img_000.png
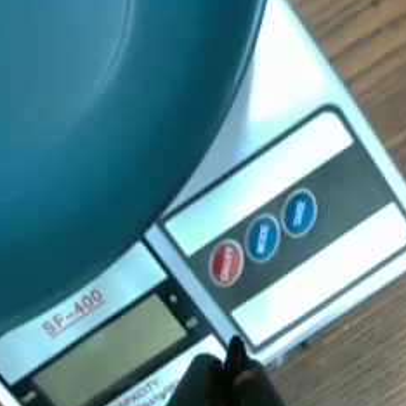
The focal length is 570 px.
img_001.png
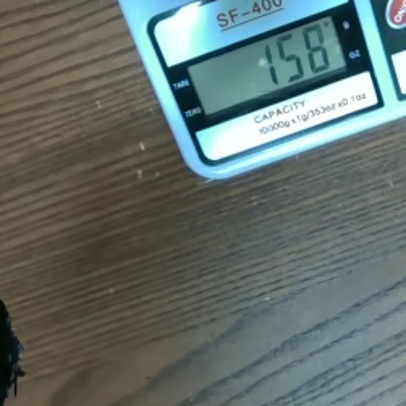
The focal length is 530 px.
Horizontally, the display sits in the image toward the right.
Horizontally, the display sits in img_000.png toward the left.
